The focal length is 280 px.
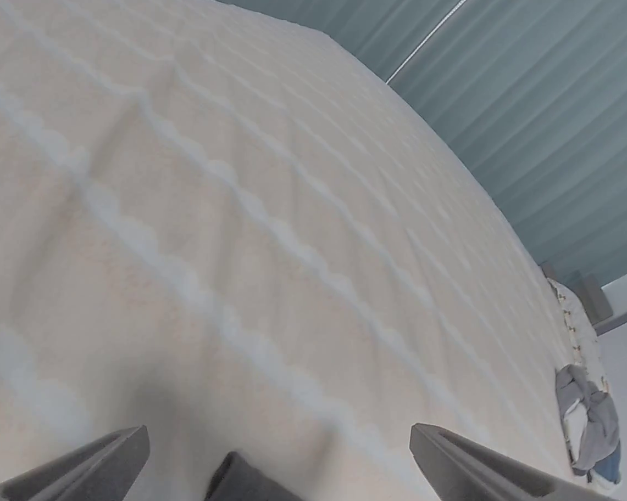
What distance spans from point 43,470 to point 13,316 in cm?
6.6

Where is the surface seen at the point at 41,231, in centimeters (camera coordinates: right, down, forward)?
(-11.8, -1.3, 9.3)

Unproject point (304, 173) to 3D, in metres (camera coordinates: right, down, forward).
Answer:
(-0.007, -0.067, 0.250)

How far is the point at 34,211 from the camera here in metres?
0.095

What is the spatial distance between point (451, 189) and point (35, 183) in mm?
684

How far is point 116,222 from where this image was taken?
121 mm

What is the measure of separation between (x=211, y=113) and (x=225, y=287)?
0.161 metres

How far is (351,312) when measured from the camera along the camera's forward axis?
0.190 meters

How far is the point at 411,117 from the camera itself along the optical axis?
34.31 inches

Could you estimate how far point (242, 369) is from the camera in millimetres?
122

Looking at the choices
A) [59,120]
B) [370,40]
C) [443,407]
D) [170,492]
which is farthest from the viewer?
[370,40]

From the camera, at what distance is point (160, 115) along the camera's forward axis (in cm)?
18.3

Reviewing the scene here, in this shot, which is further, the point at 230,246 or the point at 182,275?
the point at 230,246

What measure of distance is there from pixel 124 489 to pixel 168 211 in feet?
0.429

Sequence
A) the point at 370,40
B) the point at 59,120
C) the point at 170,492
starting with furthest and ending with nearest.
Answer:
the point at 370,40 → the point at 59,120 → the point at 170,492

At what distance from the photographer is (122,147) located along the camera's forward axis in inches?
5.76

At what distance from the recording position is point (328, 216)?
235 millimetres

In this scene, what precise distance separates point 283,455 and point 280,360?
4.7 cm

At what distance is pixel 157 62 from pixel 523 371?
1.996ft

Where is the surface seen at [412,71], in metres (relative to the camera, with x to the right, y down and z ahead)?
(0.487, -0.863, 1.258)

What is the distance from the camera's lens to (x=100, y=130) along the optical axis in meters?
0.142

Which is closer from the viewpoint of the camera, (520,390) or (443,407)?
(443,407)

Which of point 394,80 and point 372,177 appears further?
point 394,80
